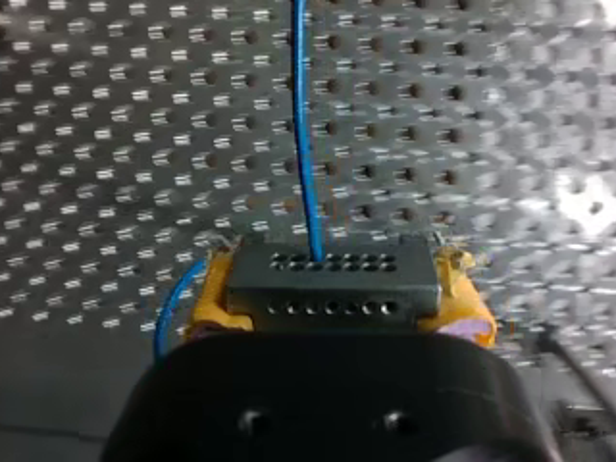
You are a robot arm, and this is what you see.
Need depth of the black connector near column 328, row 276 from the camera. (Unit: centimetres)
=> 11.9 cm
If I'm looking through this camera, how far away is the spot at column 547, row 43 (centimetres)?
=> 26.5 cm
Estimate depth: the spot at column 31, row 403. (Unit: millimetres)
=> 330 mm
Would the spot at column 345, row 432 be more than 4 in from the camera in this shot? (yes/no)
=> No
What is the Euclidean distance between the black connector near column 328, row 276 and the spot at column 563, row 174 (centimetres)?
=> 20.0 cm
